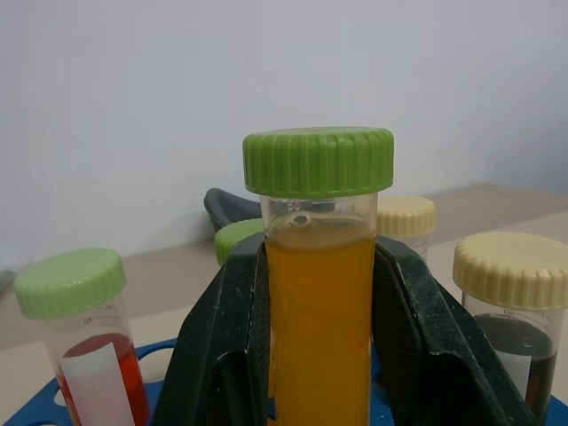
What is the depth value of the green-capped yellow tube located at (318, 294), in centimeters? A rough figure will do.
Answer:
8 centimeters
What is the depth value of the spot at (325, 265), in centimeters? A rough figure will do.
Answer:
8 centimeters
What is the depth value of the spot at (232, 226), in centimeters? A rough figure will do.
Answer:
17 centimeters
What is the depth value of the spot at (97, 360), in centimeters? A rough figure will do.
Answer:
14 centimeters
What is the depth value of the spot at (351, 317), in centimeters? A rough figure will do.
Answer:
8 centimeters
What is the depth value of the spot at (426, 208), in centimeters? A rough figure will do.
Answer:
17 centimeters
